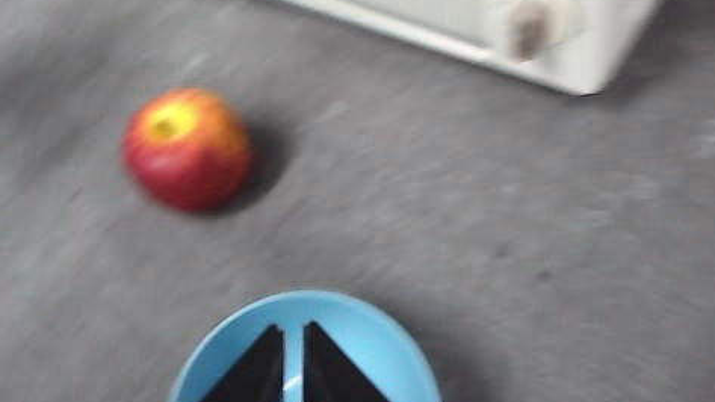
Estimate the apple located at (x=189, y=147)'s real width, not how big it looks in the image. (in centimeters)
7.0
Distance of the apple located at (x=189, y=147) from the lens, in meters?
0.390
